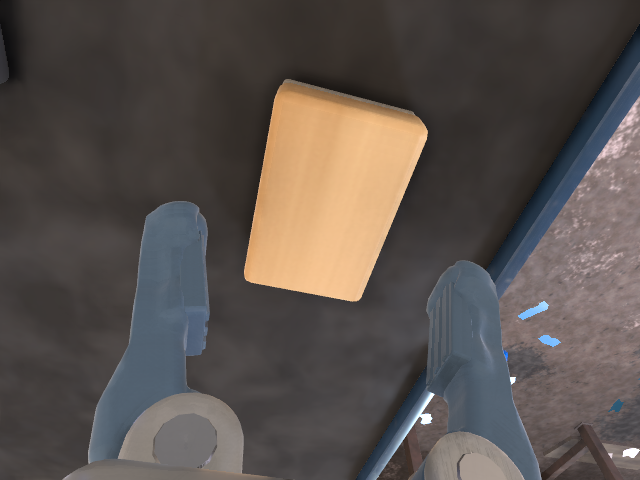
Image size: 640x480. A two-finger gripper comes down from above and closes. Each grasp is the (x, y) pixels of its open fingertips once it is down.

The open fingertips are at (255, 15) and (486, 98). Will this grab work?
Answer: No

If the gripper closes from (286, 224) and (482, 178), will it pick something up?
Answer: No

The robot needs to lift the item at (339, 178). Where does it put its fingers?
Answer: [[235, 172], [408, 211]]

